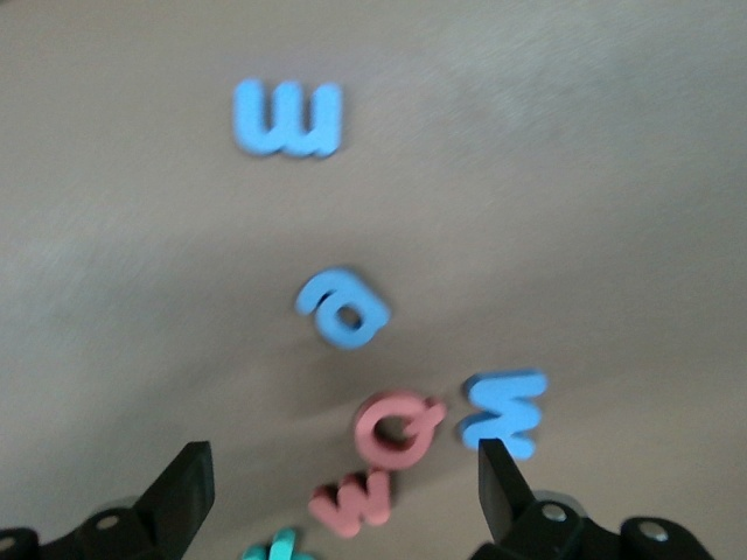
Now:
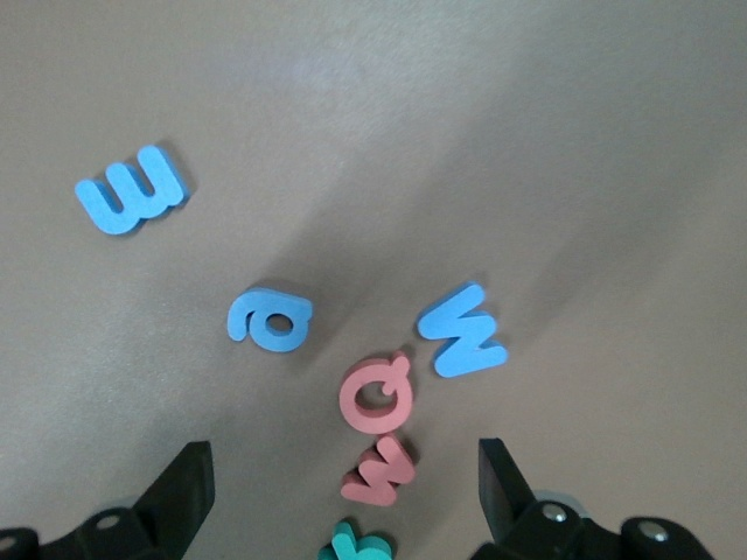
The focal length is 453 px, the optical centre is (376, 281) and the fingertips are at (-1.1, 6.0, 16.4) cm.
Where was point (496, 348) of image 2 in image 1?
[525, 442]
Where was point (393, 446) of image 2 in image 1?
[383, 483]
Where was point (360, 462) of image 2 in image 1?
[343, 483]
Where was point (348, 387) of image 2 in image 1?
[375, 410]
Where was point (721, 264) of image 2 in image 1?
out of view
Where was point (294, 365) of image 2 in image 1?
[337, 364]
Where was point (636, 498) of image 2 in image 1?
out of view
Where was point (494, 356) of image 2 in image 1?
[520, 448]
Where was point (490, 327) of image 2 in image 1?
[533, 420]
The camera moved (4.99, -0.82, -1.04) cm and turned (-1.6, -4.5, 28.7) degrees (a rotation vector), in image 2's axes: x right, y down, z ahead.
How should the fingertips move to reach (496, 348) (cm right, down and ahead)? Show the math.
In image 1: (525, 442)
Lens distortion: small
Corrected for the turn = (525, 442) rotated by (1.6, 4.5, -28.7) degrees = (621, 331)
Disparity in x = 621 - 496 = 125 px
Pixels from centre = 621 - 376 = 245 px
Depth = (focal length × move right - pixels from centre × move ahead) / disparity = (453 × 4.99 - 245 × (-1.04)) / 125 = (2260.47 - (-254.8)) / 125 = 2515.27 / 125 = 20.1 cm
Right of the camera = (x - centre x) × depth / focal length = (496 - 376) × 20.1 / 453 = 5.3 cm
Down from the camera = (y - centre y) × depth / focal length = (348 - 281) × 20.1 / 453 = 3.0 cm
Offset = (right, down, depth) - fingertips = (5.3, 3.0, 20.1) - (-1.1, 6.0, 16.4) = (6.4, -3.0, 3.7) cm
Between the fingers? no
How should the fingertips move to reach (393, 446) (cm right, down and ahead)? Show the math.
In image 1: (383, 483)
Lens distortion: small
Corrected for the turn = (383, 483) rotated by (1.6, 4.5, -28.7) degrees = (510, 434)
Disparity in x = 510 - 393 = 117 px
Pixels from centre = 510 - 376 = 134 px
Depth = (focal length × move right - pixels from centre × move ahead) / disparity = (453 × 4.99 - 134 × (-1.04)) / 117 = (2260.47 - (-139.36)) / 117 = 2399.83 / 117 = 20.5 cm
Right of the camera = (x - centre x) × depth / focal length = (393 - 376) × 20.5 / 453 = 0.8 cm
Down from the camera = (y - centre y) × depth / focal length = (446 - 281) × 20.5 / 453 = 7.5 cm
Offset = (right, down, depth) - fingertips = (0.8, 7.5, 20.5) - (-1.1, 6.0, 16.4) = (1.9, 1.5, 4.1) cm
Between the fingers? no
